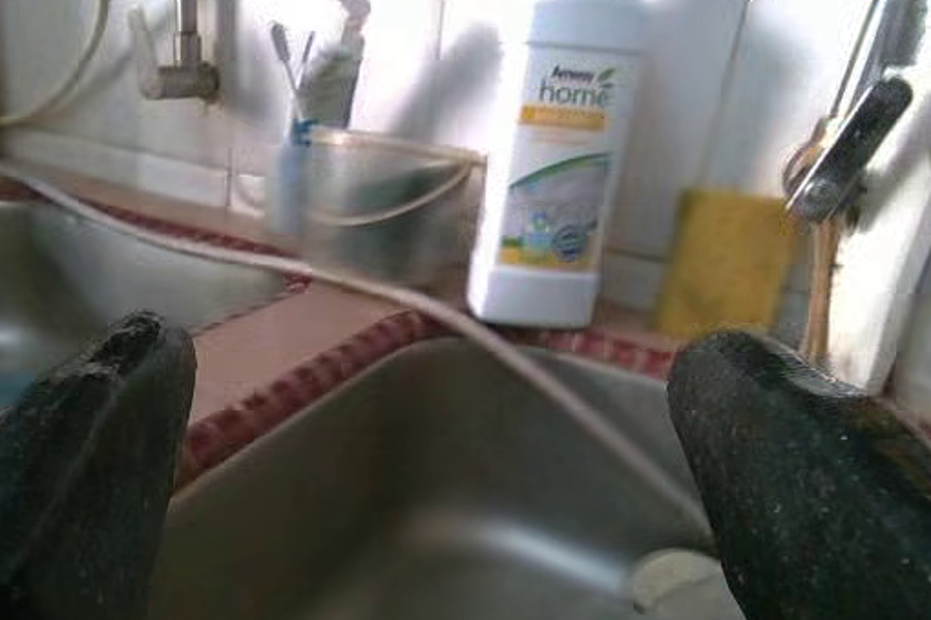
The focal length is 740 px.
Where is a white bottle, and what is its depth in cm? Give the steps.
Position in the image: (561, 121)
Edge pixels: (509, 110), (623, 134)
Apparent size = sqrt((623 - 509)^2 + (134 - 110)^2) = 116 px
Actual size: about 6.5 cm
Depth = focal length * actual size / apparent size = 740 * 6.5 / 116 = 41.5 cm
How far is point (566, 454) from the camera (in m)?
0.45
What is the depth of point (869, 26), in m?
0.37
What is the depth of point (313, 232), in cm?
48.3
